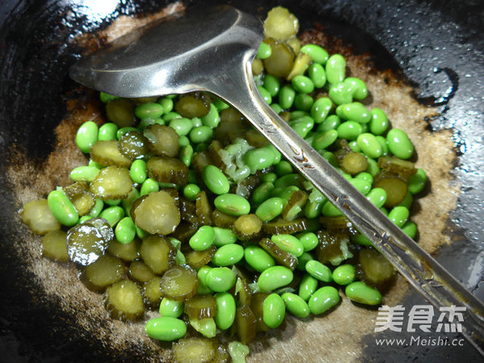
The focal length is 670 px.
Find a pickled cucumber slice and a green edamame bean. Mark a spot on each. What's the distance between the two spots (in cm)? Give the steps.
Pickled cucumber slice: pixel (156, 213), depth: about 29.9 cm
Green edamame bean: pixel (165, 328), depth: about 28.6 cm
Difference across the image: about 4.9 cm
Depth difference = 29.9 - 28.6 = 1.3 cm
Total distance = sqrt(difference across the image^2 + depth difference^2) = sqrt(4.9^2 + 1.3^2) = 5.1 cm
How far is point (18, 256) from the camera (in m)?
0.29
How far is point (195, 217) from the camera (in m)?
0.32
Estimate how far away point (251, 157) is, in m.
0.32
